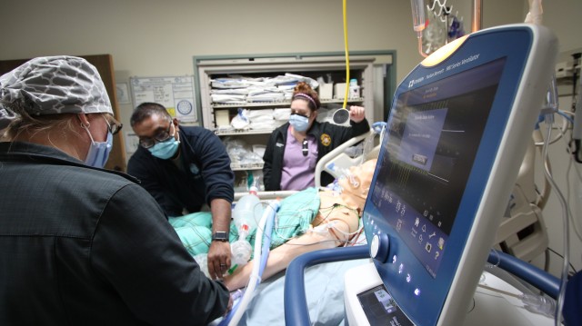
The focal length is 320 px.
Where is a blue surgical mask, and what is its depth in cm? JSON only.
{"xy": [98, 151], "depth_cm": 86.5}
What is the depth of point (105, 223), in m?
0.650
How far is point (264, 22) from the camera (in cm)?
231.6
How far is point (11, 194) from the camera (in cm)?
65.0
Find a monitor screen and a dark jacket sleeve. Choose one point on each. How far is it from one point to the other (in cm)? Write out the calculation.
Monitor screen: at (434, 158), depth ≈ 53.7 cm
Dark jacket sleeve: at (215, 167), depth ≈ 145.4 cm
Difference in the image plane ≈ 58.5 cm
Depth difference = 145.4 − 53.7 = 91.7 cm
Straight-line distance = √(difference in the image plane² + depth difference²) = √(58.5² + 91.7²) = 108.8 cm
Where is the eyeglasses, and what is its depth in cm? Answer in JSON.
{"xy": [156, 138], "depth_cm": 135.9}
